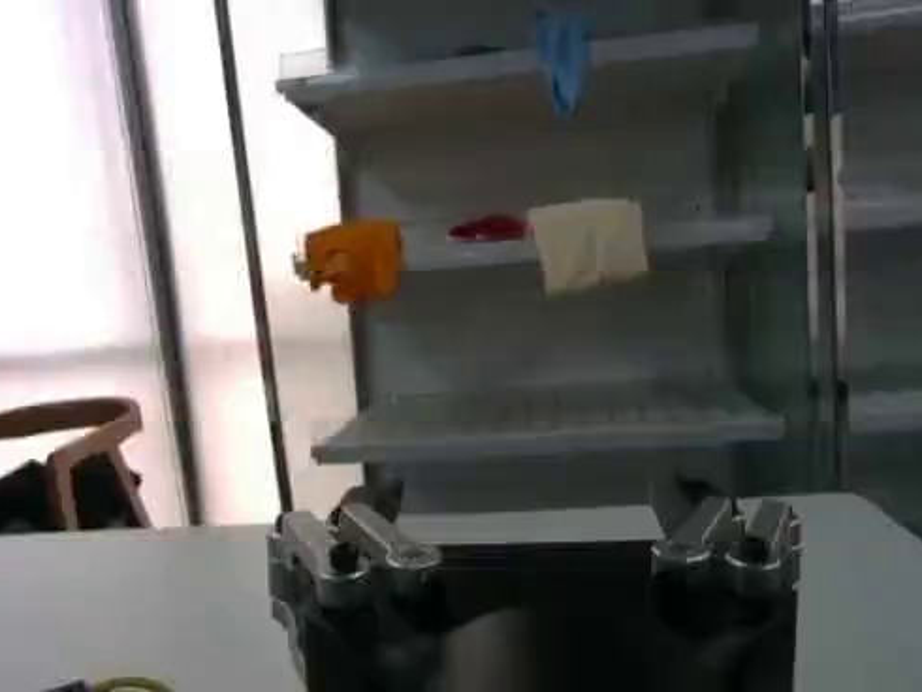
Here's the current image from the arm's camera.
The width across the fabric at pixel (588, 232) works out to 18.7 centimeters.
